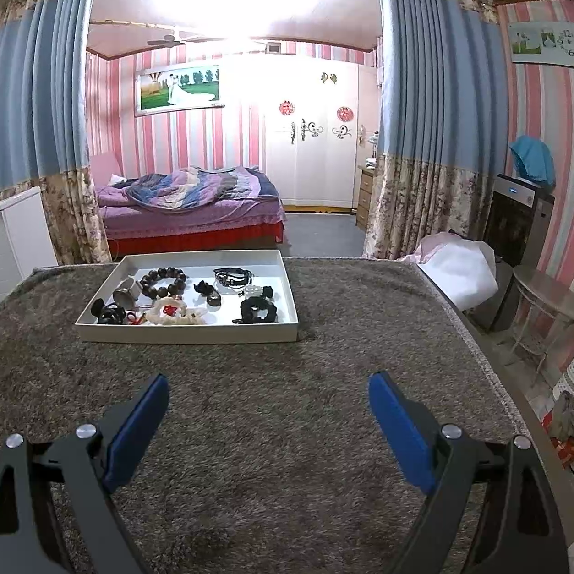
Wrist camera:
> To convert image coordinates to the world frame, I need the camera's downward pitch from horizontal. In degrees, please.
Roughly 31°.
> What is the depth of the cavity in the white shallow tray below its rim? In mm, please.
Roughly 29 mm.
